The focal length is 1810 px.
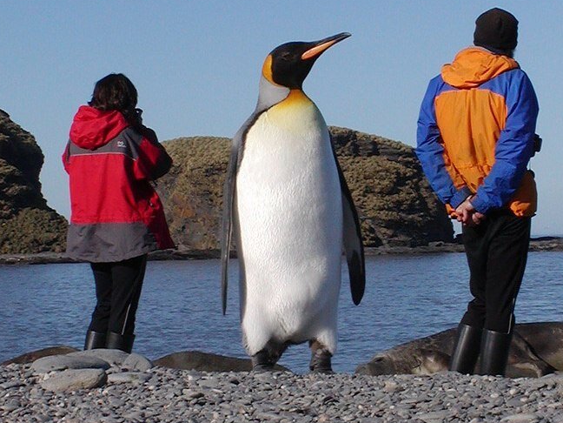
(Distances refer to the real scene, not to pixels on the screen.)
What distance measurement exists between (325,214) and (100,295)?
1.53 metres

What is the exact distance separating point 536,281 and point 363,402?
131 ft

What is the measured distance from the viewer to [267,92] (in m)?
9.37

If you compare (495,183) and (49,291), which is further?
(49,291)

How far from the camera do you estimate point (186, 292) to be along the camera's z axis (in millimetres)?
42439

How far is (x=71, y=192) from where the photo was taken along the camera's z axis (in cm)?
992

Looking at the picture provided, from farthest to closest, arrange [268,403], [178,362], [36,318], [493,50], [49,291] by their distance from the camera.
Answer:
[49,291] > [36,318] > [178,362] > [493,50] > [268,403]

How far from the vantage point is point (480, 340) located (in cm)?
826

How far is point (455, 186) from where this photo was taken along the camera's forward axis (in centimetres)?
811

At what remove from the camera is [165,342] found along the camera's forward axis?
19.3 m

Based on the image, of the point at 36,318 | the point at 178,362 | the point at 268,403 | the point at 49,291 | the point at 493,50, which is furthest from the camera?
the point at 49,291

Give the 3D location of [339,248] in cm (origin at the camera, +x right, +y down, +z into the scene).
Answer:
(29, 19, 919)

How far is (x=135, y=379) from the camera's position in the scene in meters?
7.56

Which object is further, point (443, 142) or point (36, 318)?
point (36, 318)

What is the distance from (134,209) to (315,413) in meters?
3.27

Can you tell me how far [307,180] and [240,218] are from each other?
46 centimetres

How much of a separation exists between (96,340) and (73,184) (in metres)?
0.85

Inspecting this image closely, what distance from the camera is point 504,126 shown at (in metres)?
7.85

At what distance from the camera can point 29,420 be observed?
21.5 feet

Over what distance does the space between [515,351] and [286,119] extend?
421 cm

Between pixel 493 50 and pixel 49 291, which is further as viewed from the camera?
pixel 49 291

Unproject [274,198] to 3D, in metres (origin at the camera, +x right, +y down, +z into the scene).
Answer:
(-0.04, -0.07, 8.99)

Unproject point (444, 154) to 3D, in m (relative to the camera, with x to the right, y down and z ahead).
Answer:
(0.74, -0.26, 8.20)
